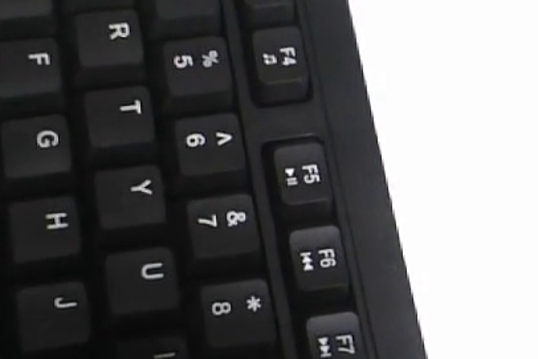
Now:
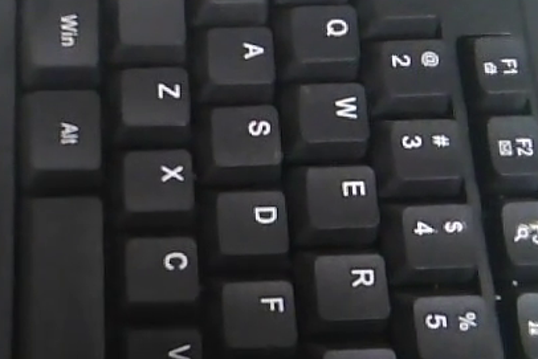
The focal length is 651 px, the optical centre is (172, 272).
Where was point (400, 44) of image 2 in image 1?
out of view
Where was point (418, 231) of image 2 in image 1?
out of view
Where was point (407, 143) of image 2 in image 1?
out of view
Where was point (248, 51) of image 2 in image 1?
out of view
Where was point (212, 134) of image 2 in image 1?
out of view
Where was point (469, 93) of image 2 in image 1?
out of view
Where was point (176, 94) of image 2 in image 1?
out of view
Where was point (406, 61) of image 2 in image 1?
out of view
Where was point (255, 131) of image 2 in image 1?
out of view
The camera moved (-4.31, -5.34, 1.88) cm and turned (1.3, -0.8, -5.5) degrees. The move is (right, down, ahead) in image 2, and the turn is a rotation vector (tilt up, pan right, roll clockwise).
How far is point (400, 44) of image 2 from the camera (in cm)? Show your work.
In image 1: out of view, so can't triangulate
Depth ≈ 14.4 cm
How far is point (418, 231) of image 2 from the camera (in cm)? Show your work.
In image 1: out of view, so can't triangulate
Depth ≈ 13.4 cm
